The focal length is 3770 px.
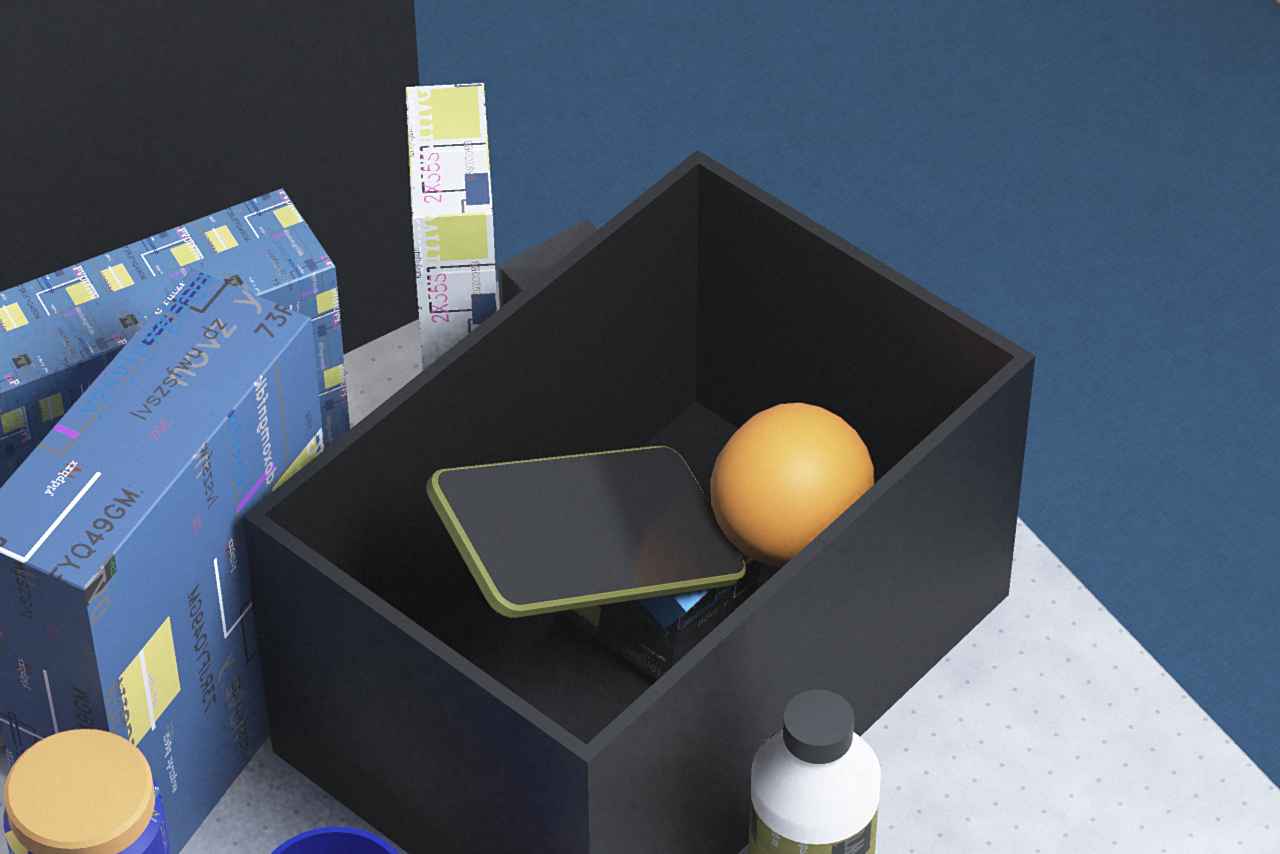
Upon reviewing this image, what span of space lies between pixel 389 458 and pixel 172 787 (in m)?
0.176

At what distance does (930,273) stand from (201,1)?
120.5 cm

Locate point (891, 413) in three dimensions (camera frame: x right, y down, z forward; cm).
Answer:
(11.9, -0.6, 178.1)

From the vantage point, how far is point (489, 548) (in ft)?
5.308

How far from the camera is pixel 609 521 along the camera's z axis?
5.496 feet

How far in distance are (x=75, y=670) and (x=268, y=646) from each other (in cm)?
13.0

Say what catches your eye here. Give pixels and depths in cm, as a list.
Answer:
- box [450,213]: 173.0 cm
- bottle [814,783]: 160.7 cm

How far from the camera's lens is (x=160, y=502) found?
156.3cm

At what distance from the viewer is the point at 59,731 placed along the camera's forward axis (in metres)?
1.623

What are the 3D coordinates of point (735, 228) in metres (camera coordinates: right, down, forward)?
(0.045, -0.094, 1.780)

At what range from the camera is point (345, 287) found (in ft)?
7.886

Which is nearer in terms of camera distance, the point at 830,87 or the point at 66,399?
the point at 66,399

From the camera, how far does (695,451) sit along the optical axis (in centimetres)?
187.2

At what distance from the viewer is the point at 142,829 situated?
1.562 m

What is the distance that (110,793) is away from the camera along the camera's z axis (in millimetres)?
1560

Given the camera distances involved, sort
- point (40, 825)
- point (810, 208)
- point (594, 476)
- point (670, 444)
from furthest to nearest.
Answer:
1. point (810, 208)
2. point (670, 444)
3. point (594, 476)
4. point (40, 825)

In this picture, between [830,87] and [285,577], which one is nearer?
[285,577]

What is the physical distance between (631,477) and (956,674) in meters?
0.197
